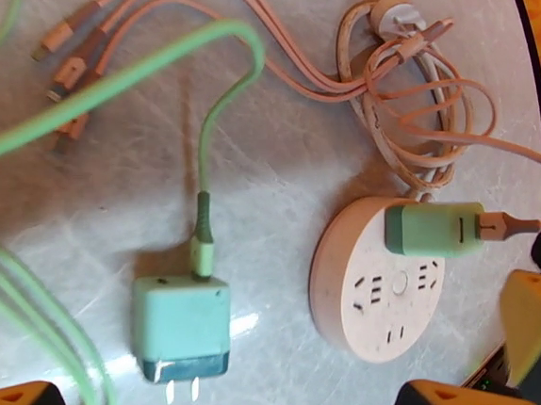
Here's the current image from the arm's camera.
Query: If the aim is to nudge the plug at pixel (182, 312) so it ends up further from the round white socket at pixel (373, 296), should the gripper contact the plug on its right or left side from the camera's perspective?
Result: right
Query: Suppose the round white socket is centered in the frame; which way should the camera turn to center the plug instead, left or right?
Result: left
